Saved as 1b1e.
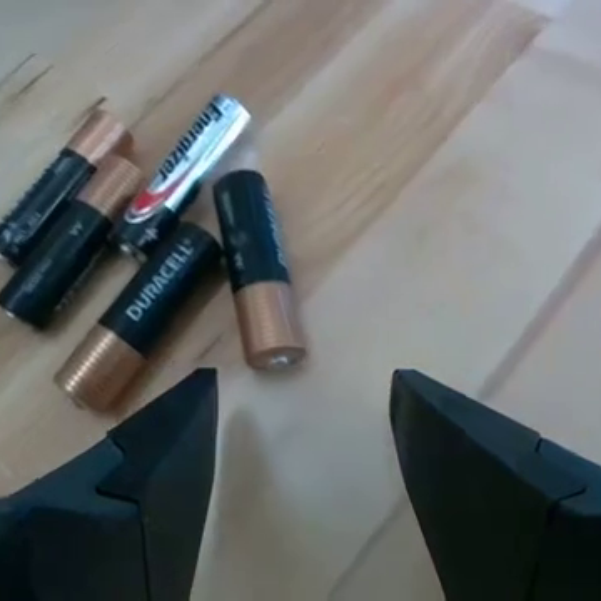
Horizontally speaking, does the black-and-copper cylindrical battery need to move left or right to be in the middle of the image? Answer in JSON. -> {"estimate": "right"}
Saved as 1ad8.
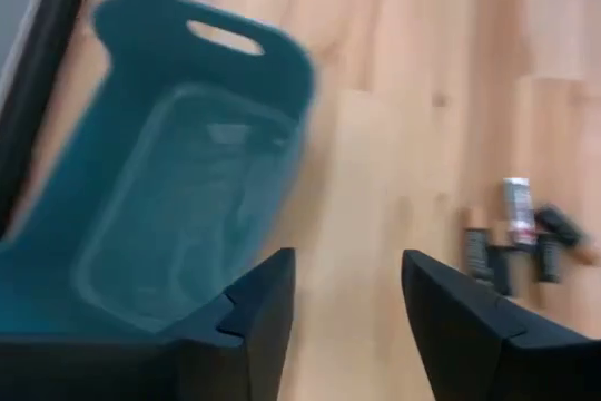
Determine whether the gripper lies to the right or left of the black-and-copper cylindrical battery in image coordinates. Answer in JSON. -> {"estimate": "left"}
